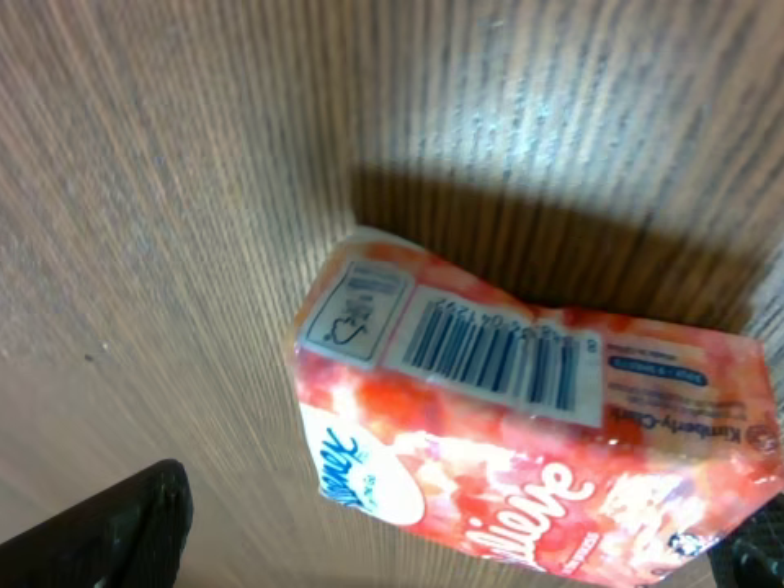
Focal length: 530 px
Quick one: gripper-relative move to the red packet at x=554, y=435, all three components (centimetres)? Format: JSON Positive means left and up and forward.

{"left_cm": -1.5, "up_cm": 2.4, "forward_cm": -1.5}

